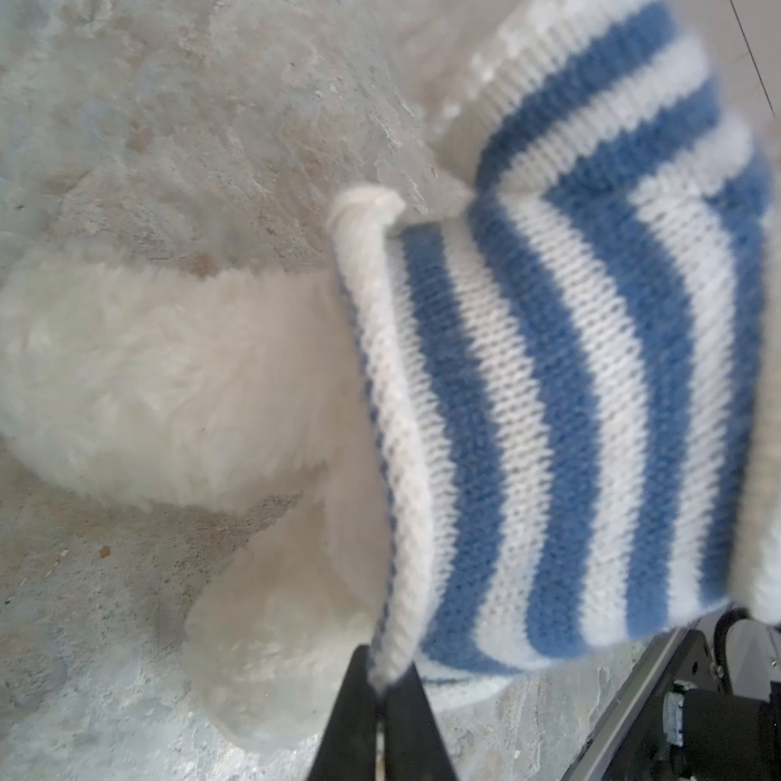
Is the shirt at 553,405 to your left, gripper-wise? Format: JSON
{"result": false}
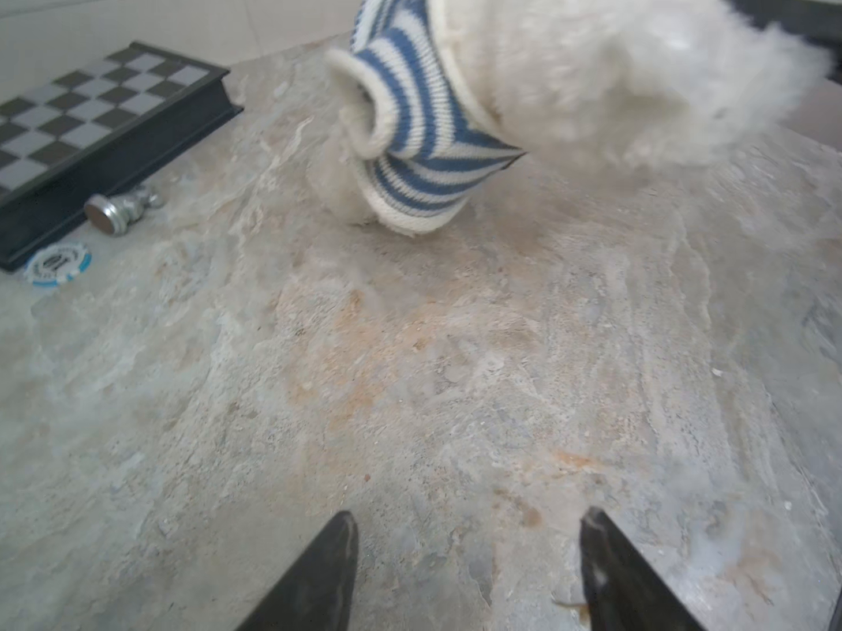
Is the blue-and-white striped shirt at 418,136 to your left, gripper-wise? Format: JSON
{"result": true}
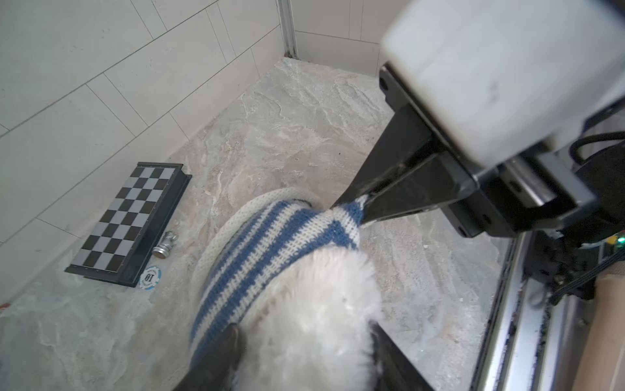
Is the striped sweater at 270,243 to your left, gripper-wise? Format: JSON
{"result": true}
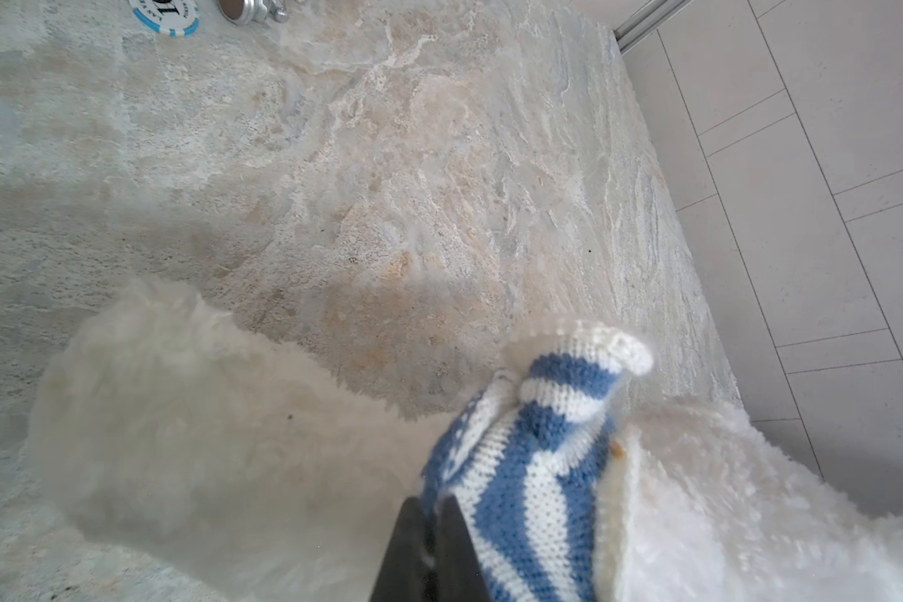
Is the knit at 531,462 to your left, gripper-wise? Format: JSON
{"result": false}
